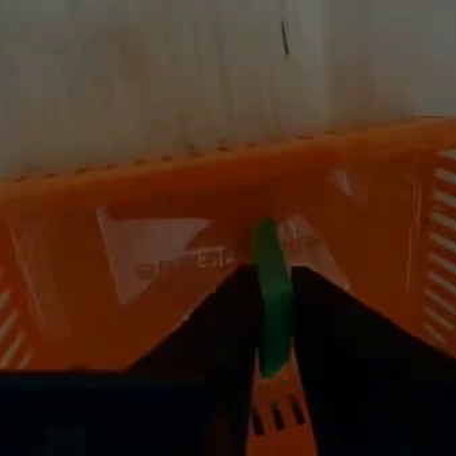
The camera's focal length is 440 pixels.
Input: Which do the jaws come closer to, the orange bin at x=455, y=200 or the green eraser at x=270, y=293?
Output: the green eraser
